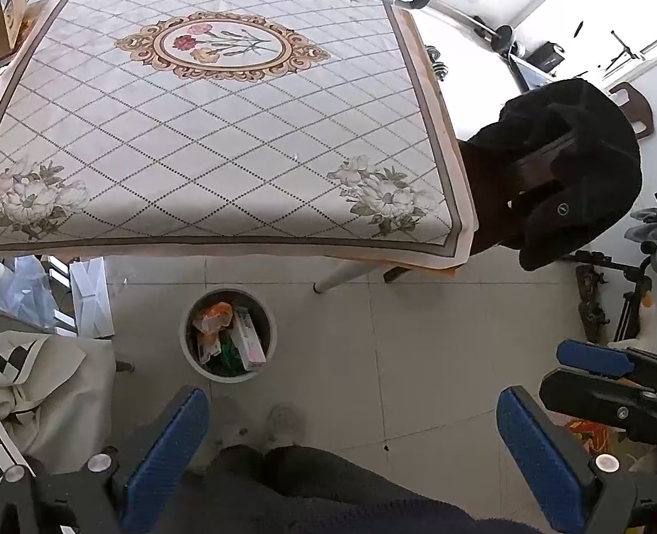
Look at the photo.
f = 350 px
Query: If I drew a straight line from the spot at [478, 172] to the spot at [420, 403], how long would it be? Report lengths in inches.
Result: 34.4
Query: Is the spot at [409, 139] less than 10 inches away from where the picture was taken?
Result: no
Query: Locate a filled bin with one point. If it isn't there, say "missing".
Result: [228, 336]
